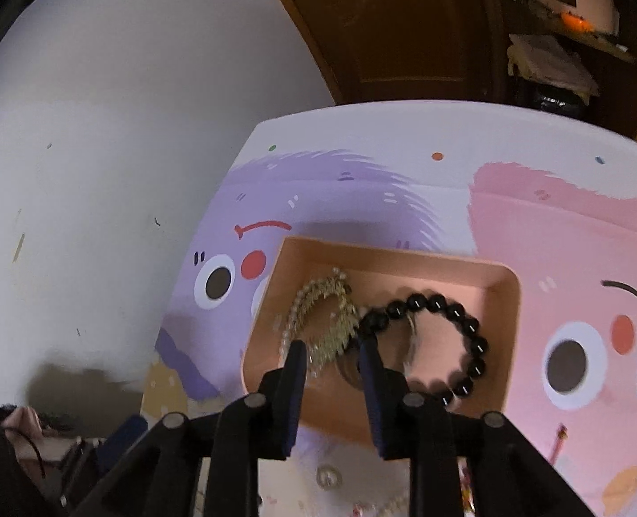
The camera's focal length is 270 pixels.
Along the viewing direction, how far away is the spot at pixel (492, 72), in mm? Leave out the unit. 826
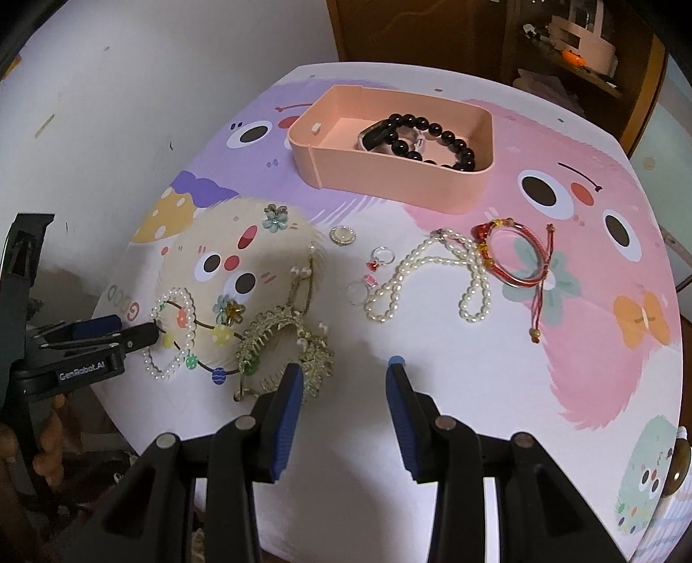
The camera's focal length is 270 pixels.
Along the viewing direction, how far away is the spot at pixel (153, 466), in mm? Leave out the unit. 45
